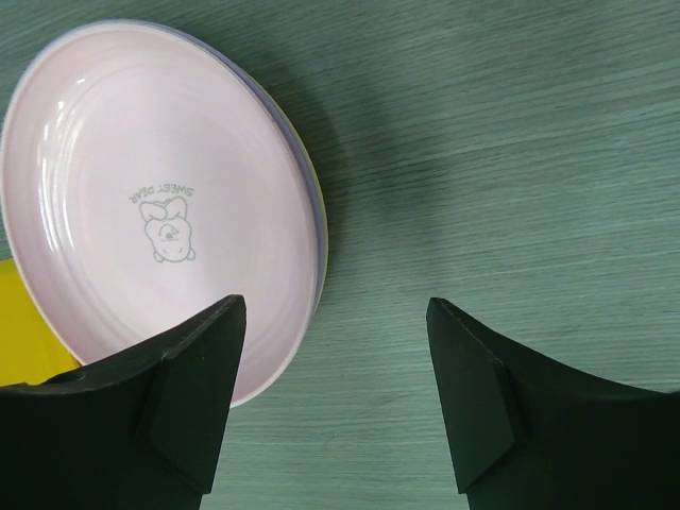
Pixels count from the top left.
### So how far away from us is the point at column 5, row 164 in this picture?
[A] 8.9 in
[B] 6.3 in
[A]

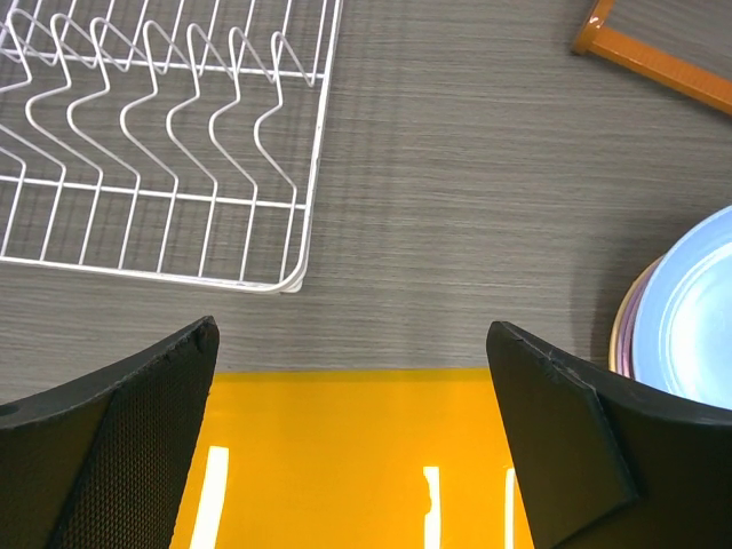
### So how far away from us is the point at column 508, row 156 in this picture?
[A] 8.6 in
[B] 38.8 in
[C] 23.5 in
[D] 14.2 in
[D]

